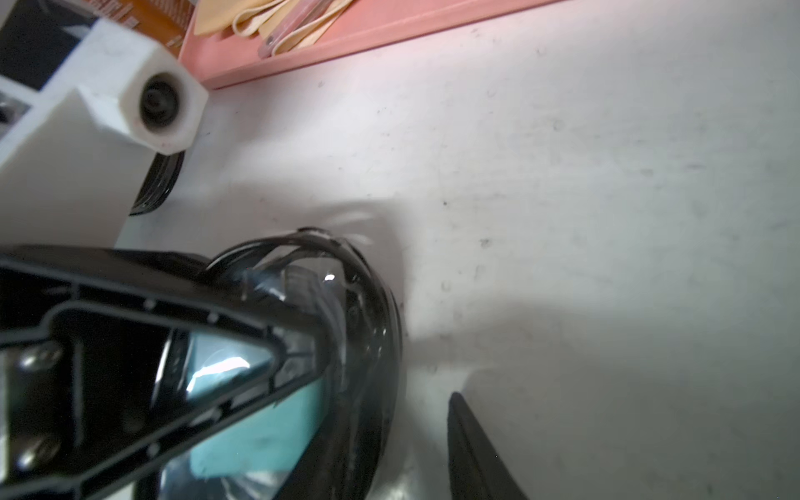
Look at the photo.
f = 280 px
In this wrist-cam shot, is the teal plug adapter near (259,432) right of the fingers? Answer yes or no.
Answer: No.
